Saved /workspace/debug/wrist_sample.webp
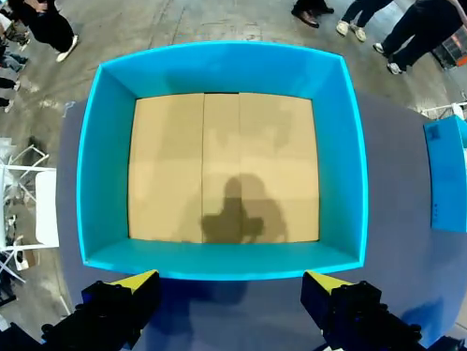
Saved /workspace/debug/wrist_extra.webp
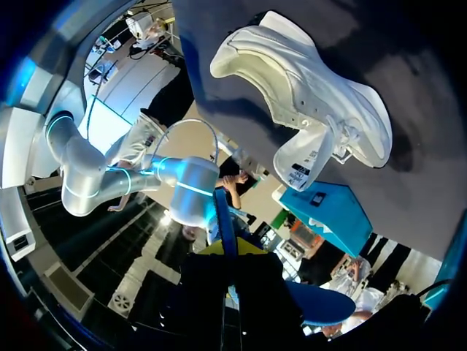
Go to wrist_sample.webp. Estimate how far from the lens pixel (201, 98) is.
Roughly 359 millimetres

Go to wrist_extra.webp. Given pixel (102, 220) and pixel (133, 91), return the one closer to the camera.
Pixel (133, 91)

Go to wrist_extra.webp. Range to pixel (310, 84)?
Roughly 117 millimetres

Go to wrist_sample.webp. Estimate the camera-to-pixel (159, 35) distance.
Roughly 1154 millimetres

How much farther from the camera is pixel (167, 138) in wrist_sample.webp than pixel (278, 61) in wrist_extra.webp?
233 millimetres

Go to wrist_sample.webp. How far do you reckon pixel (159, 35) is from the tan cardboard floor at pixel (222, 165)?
Roughly 1434 millimetres

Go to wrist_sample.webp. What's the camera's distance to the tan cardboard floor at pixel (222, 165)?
Roughly 344 millimetres

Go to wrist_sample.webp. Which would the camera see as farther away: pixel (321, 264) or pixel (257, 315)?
Pixel (257, 315)

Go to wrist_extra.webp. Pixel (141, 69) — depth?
Roughly 1686 millimetres

